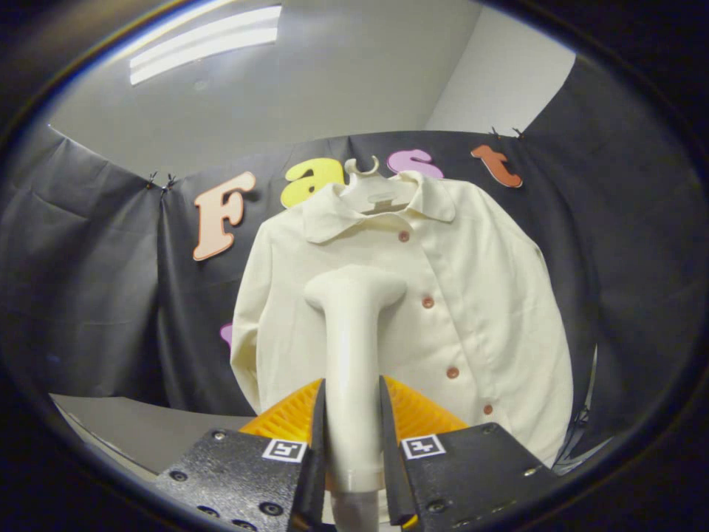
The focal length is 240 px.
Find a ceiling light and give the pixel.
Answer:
(206,44)

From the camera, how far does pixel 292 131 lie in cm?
183.6

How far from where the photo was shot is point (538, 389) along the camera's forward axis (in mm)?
201

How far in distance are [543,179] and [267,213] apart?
1.133 metres

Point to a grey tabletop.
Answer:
(151,428)

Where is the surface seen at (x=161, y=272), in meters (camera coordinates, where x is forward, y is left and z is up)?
(0.628, 0.654, -0.016)

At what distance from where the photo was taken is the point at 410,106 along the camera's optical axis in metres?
1.826

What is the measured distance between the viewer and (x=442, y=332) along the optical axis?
0.252m

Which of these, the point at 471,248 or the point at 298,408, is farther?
the point at 471,248

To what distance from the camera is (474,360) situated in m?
0.234

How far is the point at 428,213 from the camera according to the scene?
32.6cm

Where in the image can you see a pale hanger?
(371, 193)

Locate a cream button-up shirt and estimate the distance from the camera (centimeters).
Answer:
(468,295), 27.6 centimeters

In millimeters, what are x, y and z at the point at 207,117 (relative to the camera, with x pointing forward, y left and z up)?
(1327, 1202, 1413)

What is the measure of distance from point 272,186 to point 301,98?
1484 mm

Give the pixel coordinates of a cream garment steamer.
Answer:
(354,325)

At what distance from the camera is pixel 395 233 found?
31.5 centimetres

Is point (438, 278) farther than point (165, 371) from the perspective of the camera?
No

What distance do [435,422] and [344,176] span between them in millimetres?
817

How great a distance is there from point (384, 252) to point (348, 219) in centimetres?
7.0

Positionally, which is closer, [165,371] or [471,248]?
[471,248]

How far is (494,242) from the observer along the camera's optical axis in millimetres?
313
